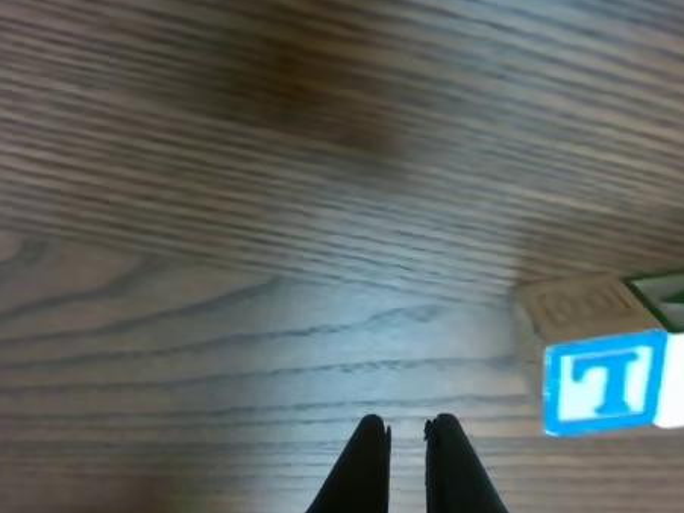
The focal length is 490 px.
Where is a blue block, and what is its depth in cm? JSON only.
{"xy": [604, 371], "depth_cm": 12.2}
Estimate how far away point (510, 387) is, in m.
0.16
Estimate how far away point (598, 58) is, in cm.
11.8
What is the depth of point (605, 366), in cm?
12.1
